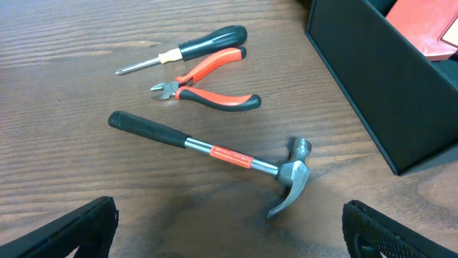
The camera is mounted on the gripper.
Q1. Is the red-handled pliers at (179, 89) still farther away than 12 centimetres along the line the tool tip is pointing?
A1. Yes

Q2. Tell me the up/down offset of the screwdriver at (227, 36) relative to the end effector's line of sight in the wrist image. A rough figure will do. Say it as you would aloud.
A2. Five centimetres up

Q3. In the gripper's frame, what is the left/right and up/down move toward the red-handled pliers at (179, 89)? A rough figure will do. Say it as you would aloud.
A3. Five centimetres left, then one centimetre up

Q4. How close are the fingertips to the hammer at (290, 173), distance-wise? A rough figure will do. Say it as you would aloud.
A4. Nine centimetres

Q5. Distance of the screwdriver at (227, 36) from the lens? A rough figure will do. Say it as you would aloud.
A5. Twenty-five centimetres

